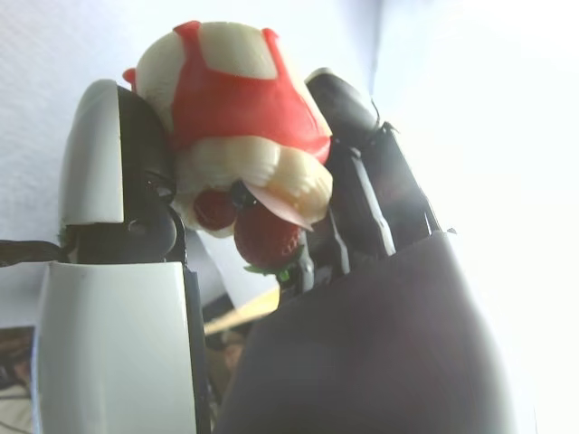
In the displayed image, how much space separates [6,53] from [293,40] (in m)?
0.191

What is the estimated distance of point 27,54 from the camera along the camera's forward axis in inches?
6.30

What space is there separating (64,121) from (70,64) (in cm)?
4.6

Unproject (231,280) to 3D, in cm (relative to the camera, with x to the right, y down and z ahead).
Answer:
(-7.0, 4.4, 26.4)

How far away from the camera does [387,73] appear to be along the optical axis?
0.349 m

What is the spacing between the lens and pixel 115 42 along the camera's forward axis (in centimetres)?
18.1

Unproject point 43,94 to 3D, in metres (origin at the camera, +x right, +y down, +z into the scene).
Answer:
(-0.167, -0.086, 0.183)

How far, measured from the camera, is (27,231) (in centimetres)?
27.4

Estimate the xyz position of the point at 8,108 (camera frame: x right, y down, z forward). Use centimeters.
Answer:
(-18.6, -7.6, 17.8)

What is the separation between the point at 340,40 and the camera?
0.282 meters

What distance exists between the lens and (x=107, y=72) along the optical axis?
0.633 ft

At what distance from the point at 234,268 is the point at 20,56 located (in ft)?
0.635

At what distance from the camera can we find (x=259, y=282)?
0.862 feet

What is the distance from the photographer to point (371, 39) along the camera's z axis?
0.303m

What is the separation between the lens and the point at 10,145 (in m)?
0.198
